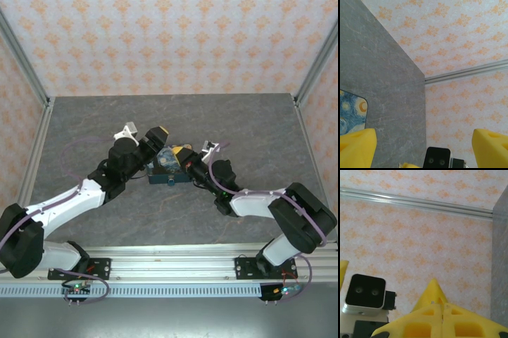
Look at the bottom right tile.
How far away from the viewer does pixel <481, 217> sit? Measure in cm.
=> I'd estimate 78.3 cm.
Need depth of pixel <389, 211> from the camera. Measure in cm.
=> It's roughly 81.2 cm from the lens.
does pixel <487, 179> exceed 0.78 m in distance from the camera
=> no
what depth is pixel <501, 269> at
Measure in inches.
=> 21.4 in.
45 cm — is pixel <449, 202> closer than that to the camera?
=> no
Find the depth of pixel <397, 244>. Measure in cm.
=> Pixel <397, 244> sits about 76.9 cm away.
